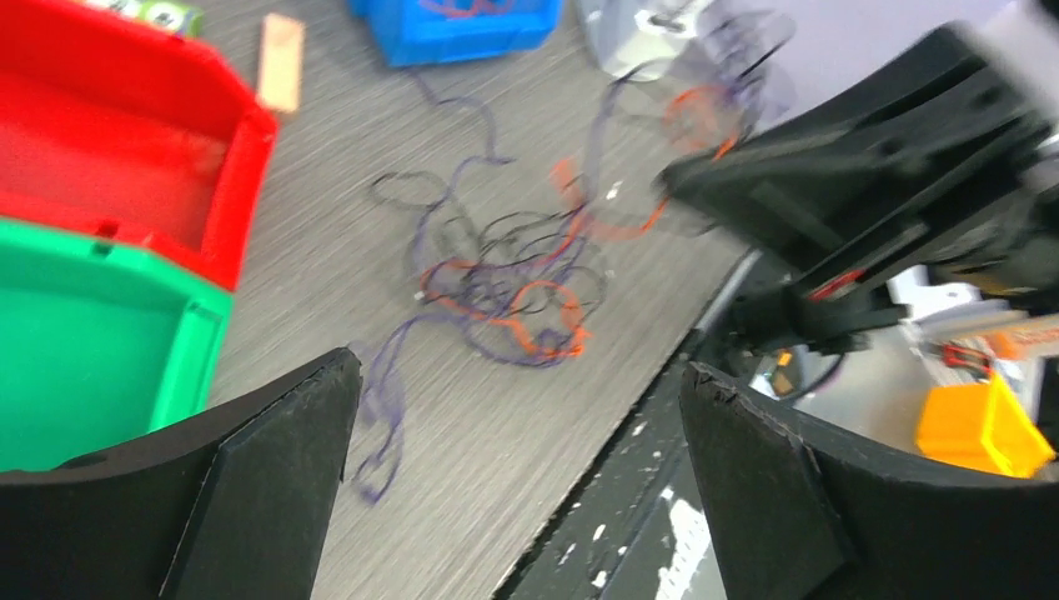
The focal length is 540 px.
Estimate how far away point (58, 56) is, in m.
0.292
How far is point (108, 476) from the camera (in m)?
0.059
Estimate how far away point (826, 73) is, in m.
0.665
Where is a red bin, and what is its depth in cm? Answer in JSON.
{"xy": [137, 130], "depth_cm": 33.2}
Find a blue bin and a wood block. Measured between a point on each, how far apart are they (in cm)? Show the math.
Blue bin: at (421, 38), depth ≈ 39.3 cm
Wood block: at (285, 30), depth ≈ 38.5 cm
Offset across the image ≈ 9.7 cm
Depth offset = 39.3 − 38.5 = 0.8 cm
Total distance = √(offset across the image² + depth offset²) = √(9.7² + 0.8²) = 9.7 cm
